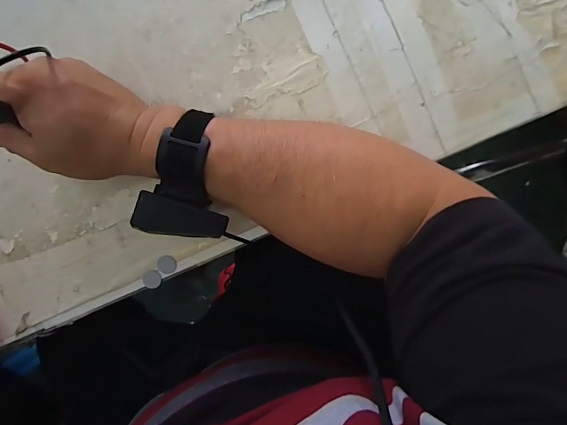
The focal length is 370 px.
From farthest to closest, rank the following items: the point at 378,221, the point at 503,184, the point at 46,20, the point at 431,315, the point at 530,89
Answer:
the point at 503,184, the point at 46,20, the point at 530,89, the point at 378,221, the point at 431,315

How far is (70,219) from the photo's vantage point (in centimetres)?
35.3

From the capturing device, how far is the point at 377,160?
0.248 metres

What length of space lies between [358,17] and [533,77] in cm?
15.1

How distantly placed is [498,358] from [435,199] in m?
0.100

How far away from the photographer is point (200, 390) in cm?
34.0

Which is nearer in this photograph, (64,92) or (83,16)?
(64,92)

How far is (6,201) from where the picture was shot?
0.357 meters

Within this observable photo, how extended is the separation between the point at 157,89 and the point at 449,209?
25.9cm

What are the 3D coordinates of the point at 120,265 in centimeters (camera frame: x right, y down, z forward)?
(-15.3, 5.0, 34.9)

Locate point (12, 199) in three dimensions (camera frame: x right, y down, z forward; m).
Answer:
(-0.260, -0.012, 0.356)

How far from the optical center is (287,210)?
0.861 ft

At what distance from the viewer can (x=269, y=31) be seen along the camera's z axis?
0.318m

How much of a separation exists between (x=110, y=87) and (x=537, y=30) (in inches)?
13.28

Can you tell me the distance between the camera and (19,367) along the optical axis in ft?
1.274

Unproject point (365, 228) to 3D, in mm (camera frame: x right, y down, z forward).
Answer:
(56, 11, 250)

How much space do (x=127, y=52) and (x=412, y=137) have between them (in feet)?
0.851

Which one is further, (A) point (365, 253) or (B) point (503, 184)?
(B) point (503, 184)

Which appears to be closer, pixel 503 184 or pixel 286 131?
pixel 286 131

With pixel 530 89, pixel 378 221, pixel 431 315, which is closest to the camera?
pixel 431 315

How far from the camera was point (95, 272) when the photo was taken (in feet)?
1.159

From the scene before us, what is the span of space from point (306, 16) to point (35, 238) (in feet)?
1.061

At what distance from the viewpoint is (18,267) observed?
360 millimetres
